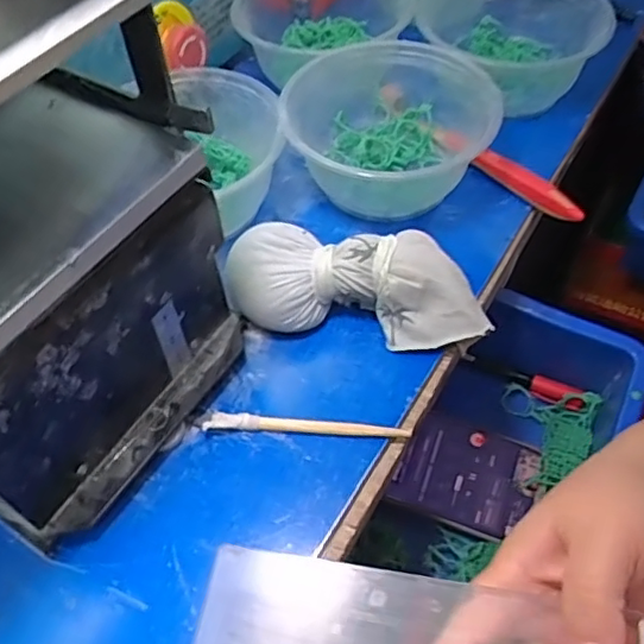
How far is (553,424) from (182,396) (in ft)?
0.940

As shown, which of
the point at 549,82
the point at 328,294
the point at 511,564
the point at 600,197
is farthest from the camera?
the point at 600,197

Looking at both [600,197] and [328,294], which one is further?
[600,197]

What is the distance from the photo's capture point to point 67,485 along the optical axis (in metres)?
0.316

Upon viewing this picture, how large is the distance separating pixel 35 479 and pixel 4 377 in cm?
6.9

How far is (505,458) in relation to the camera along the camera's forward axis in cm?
48.0

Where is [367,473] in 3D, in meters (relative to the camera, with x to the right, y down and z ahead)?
(0.023, 0.076, 0.337)

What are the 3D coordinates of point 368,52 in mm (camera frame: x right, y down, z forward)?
(32, -184, 457)

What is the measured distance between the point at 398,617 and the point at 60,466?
0.542 ft

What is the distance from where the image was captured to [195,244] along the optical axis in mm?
317

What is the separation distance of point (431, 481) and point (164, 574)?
8.56 inches

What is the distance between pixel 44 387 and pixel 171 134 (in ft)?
0.379

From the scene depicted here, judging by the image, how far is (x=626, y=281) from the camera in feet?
2.154

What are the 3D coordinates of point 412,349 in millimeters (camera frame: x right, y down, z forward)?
(51, 16, 376)

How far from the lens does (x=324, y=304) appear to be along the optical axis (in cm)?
38.2

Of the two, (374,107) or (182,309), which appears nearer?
(182,309)

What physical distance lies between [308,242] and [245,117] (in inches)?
5.07

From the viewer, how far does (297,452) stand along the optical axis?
0.349 m

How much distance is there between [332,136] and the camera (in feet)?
1.547

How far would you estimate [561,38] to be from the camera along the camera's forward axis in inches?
20.25

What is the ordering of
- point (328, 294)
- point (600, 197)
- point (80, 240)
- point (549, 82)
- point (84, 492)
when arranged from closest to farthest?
1. point (80, 240)
2. point (84, 492)
3. point (328, 294)
4. point (549, 82)
5. point (600, 197)

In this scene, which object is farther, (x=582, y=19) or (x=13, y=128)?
(x=582, y=19)

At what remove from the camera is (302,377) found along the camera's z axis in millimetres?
375
